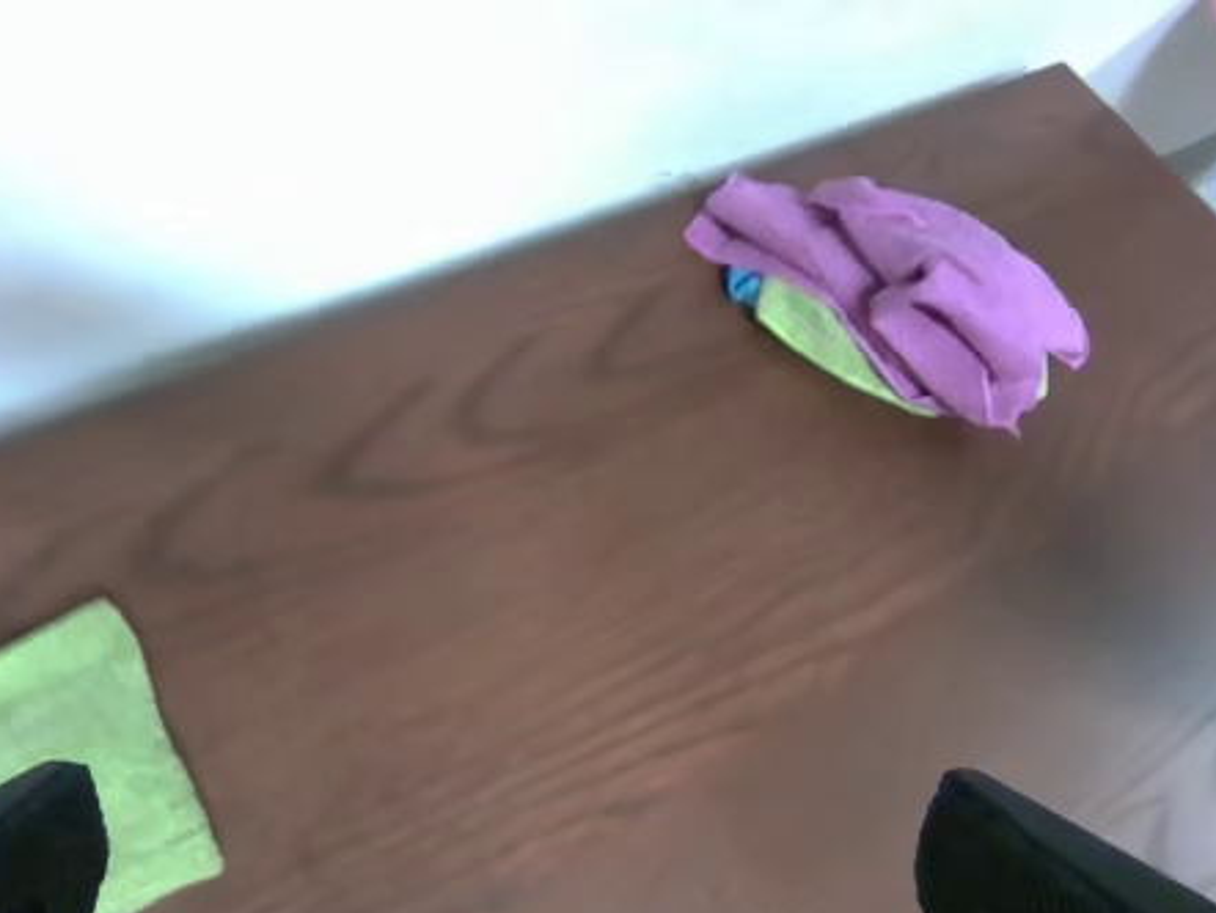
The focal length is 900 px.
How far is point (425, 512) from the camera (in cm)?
53.5
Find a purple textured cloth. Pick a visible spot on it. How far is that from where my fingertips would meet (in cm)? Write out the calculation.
Where the fingertips would meet: pixel (492, 812), depth ≈ 9.5 cm
Purple textured cloth: pixel (956, 314), depth ≈ 56.2 cm
Forward = object depth - fingertip depth = 56.2 - 9.5 = 46.7 cm
Right of the fingertips ≈ 28.8 cm
Down from the fingertips ≈ -14.8 cm
Total distance = sqrt(forward^2 + right^2 + down^2) = sqrt(46.7^2 + 28.8^2 + (-14.8)^2) = 56.8 cm
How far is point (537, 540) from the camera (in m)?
0.543
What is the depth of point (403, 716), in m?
0.481
